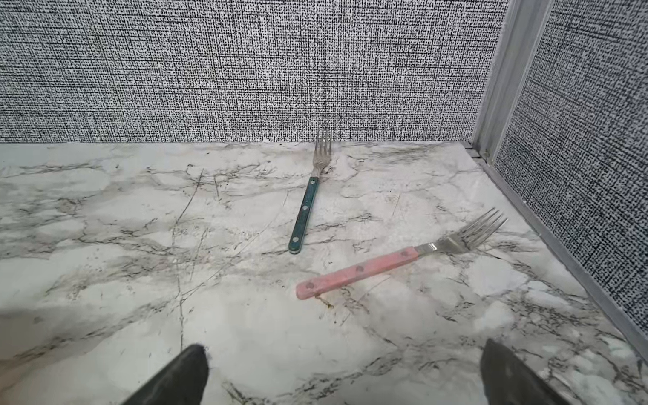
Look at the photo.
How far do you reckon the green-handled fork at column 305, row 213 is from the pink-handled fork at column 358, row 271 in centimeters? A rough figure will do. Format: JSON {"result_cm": 9}
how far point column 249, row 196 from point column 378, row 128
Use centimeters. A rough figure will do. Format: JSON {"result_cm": 27}
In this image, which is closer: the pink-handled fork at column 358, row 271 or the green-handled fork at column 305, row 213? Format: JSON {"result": "pink-handled fork"}
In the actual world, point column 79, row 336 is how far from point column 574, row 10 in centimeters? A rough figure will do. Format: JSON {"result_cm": 59}
